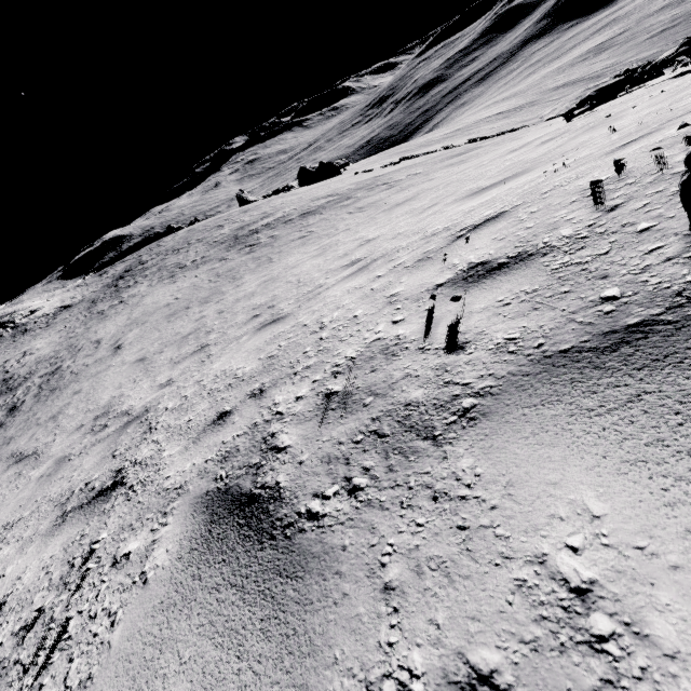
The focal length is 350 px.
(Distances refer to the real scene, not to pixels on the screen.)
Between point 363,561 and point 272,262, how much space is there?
1219cm

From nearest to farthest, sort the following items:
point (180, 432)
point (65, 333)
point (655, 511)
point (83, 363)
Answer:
point (655, 511) < point (180, 432) < point (83, 363) < point (65, 333)

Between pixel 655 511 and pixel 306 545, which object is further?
pixel 306 545

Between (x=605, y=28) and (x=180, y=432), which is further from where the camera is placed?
(x=605, y=28)

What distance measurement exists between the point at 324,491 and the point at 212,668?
63 cm

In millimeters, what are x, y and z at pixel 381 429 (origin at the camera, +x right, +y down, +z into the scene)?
(161, 373, 1539)

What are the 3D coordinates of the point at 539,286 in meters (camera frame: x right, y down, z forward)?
(0.95, -0.29, 1.70)

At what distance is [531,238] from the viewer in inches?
85.4

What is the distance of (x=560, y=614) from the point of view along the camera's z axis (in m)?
0.71

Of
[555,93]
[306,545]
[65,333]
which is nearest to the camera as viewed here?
[306,545]

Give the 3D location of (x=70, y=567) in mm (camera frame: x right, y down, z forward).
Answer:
(-1831, 1479, 2303)

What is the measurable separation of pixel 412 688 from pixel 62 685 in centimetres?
163

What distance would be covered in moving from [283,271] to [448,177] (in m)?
5.04

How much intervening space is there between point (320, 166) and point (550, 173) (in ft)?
155

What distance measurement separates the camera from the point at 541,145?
6254 millimetres

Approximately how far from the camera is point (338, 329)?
294 centimetres

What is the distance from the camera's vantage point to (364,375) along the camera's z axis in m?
2.03

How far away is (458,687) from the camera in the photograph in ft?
2.36

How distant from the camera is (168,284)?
20.7 meters

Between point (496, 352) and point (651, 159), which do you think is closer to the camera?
point (496, 352)

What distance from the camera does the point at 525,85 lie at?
213 feet

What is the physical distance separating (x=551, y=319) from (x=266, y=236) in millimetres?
18818

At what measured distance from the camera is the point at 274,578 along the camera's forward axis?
1.23 m
